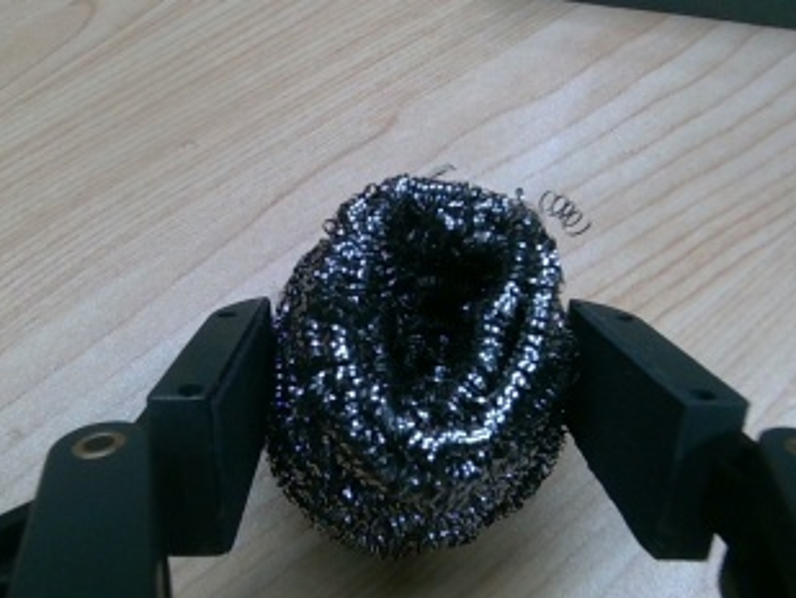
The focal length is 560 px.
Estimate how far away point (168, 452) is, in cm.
7.0
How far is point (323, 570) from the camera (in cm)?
11.4
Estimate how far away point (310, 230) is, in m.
0.14
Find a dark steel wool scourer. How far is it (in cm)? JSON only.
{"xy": [364, 421], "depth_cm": 7.5}
